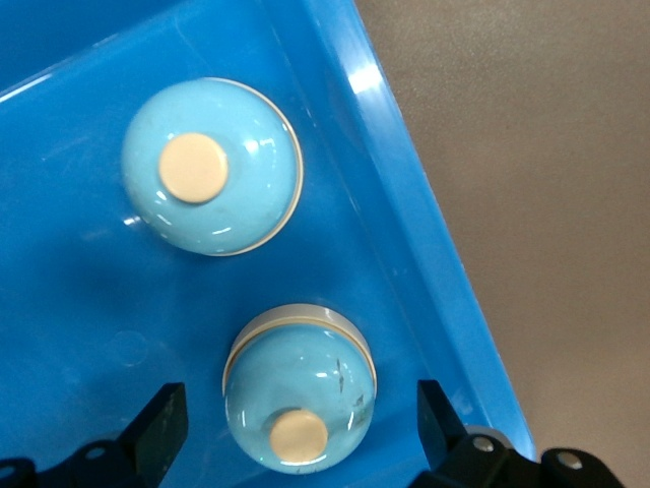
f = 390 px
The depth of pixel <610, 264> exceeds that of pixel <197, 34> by 1.2 in.
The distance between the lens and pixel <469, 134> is 6.3 in.
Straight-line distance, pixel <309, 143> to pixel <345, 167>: 0.7 in.
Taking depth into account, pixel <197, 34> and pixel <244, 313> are 4.3 in apart.
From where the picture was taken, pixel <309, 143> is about 6.1 in away.
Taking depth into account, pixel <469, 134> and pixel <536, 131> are 1.1 in apart.
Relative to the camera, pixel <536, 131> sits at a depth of 6.3 in.
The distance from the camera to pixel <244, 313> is 6.6 in.
